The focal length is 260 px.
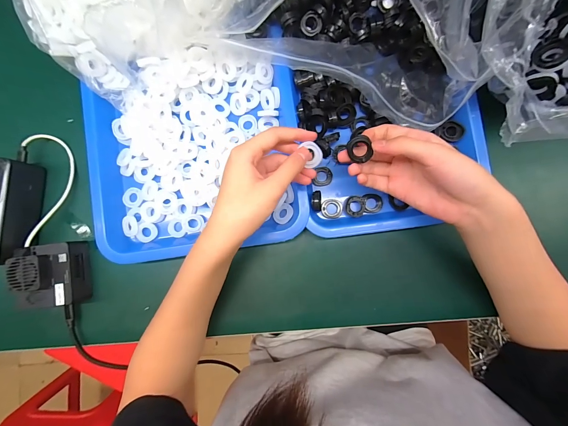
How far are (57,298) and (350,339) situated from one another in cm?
42.4

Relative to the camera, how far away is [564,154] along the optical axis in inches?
12.64

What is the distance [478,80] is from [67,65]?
457 millimetres

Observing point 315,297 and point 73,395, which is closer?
point 315,297

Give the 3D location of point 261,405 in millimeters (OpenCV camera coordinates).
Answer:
(-24, 206, 281)

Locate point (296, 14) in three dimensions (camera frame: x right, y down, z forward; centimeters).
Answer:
(1.5, -22.9, 30.2)

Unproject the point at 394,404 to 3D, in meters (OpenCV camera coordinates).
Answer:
(0.118, 0.204, 0.279)

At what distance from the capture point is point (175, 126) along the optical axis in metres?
0.341

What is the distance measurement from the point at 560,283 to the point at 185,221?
0.410 meters

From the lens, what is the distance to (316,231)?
0.309 metres

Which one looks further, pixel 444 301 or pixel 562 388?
pixel 444 301

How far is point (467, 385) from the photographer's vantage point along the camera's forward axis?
0.303 metres

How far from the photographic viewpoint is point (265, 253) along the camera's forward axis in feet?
1.117

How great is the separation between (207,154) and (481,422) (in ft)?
1.357

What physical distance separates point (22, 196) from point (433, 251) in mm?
526

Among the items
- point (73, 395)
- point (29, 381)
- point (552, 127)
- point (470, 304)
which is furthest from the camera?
point (29, 381)

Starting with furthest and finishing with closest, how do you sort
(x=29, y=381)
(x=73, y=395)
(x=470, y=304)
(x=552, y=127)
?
1. (x=29, y=381)
2. (x=73, y=395)
3. (x=470, y=304)
4. (x=552, y=127)

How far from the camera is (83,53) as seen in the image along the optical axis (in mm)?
320

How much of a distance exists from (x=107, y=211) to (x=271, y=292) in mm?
229

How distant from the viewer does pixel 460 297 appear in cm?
31.9

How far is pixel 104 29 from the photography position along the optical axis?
0.977 feet

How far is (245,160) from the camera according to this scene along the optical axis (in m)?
0.238

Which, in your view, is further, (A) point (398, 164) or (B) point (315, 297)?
(B) point (315, 297)
